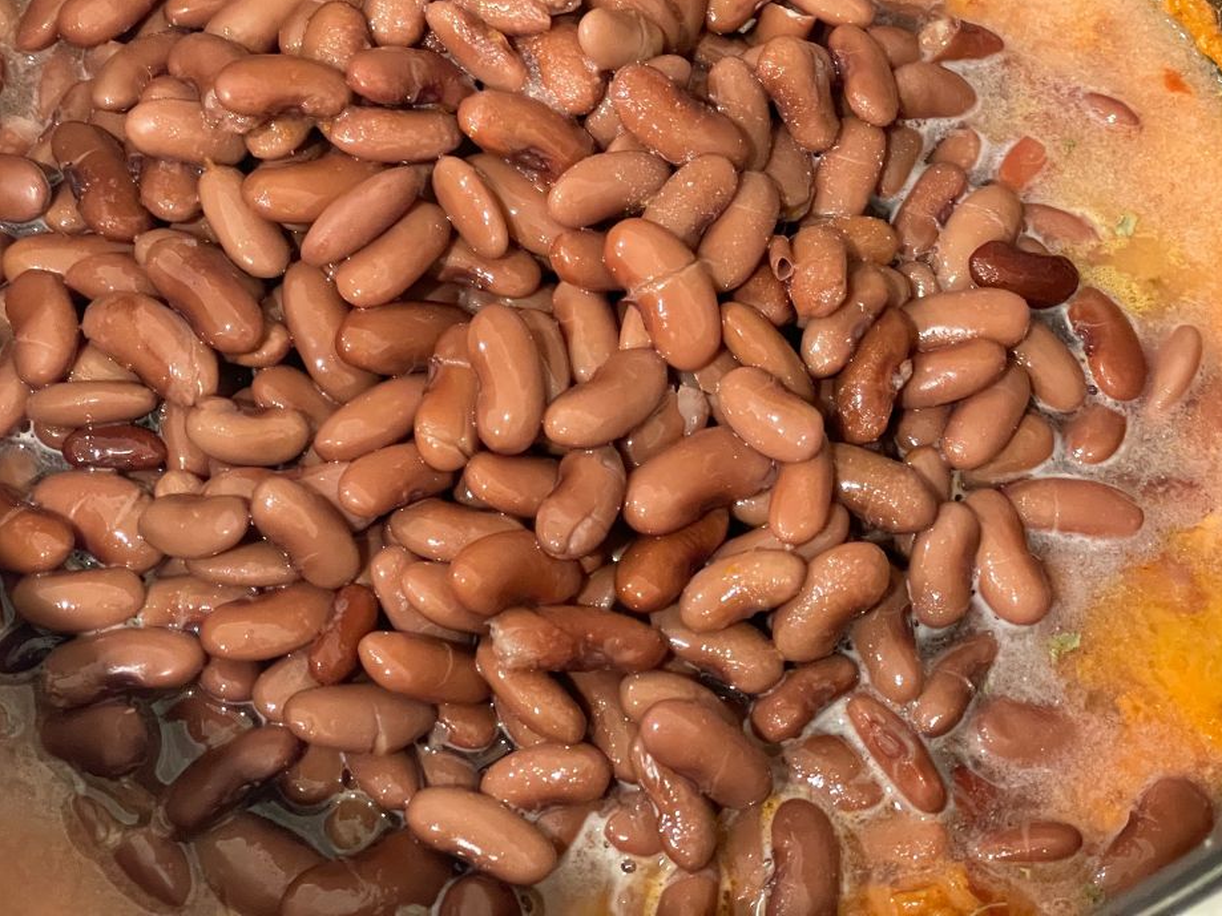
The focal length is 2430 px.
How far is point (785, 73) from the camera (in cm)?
26.2
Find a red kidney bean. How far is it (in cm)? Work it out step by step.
Location: (575, 640)
Edge pixels: (489, 634), (665, 646)
Apparent span = √((665 − 489)² + (646 − 634)²) = 176 px
True span ≈ 1.7 cm
Distance from the camera = focal length × true span ÷ apparent span = 2430 × 1.7 ÷ 176 = 23.5 cm
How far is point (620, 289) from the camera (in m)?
0.254
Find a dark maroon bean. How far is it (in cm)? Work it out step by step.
Location: (120, 664)
Edge pixels: (41, 678), (201, 650)
Apparent span = √((201 − 41)² + (678 − 650)²) = 162 px
True span ≈ 1.6 cm
Distance from the camera = focal length × true span ÷ apparent span = 2430 × 1.6 ÷ 162 = 24.0 cm
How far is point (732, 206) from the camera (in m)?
0.252
